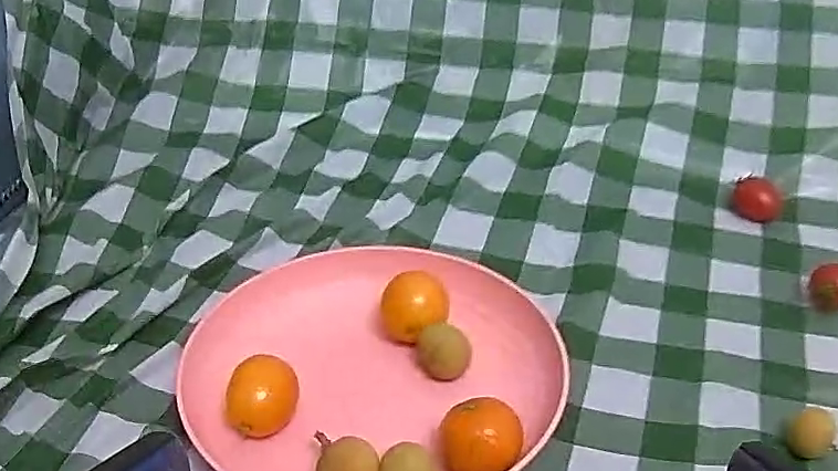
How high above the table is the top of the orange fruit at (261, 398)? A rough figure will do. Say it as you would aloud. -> three centimetres
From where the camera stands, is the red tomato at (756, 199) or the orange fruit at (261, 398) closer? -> the orange fruit
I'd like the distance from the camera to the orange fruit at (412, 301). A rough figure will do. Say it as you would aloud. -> forty-five centimetres
